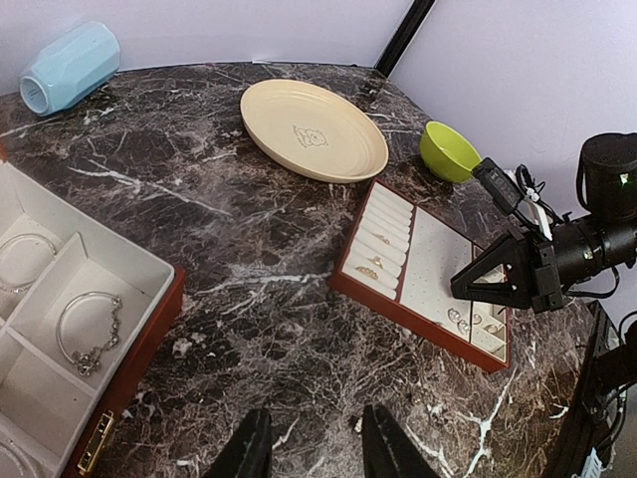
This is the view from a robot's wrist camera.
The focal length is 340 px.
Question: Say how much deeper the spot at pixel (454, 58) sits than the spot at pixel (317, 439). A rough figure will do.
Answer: approximately 0.41 meters

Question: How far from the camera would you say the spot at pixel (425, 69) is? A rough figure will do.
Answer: approximately 0.70 meters

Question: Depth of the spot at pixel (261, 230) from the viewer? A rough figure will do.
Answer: approximately 0.31 meters

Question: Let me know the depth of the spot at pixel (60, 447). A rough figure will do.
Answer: approximately 0.15 meters

